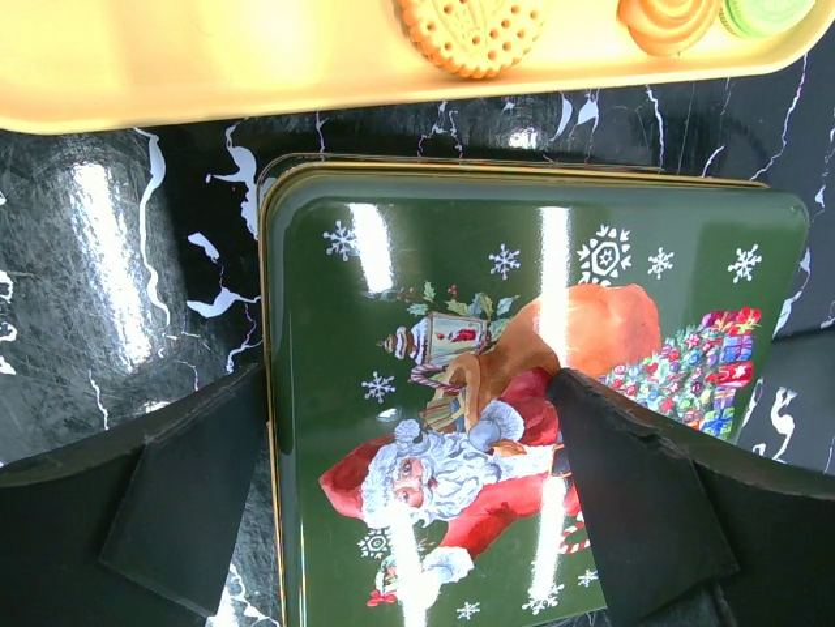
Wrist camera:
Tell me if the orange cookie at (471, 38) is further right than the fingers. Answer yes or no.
Yes.
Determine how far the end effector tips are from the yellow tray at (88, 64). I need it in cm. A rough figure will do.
12 centimetres.
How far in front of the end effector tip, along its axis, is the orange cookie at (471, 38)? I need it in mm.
82 millimetres.
